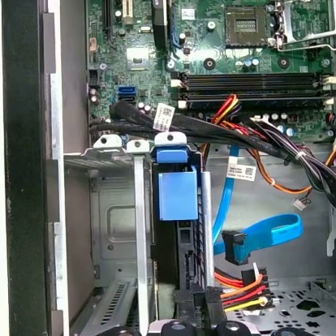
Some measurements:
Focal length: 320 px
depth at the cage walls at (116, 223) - 12.8 in
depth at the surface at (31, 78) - 6.4 in
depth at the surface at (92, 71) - 12.4 in
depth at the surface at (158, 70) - 12.7 in
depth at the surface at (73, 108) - 10.6 in
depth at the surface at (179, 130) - 9.7 in
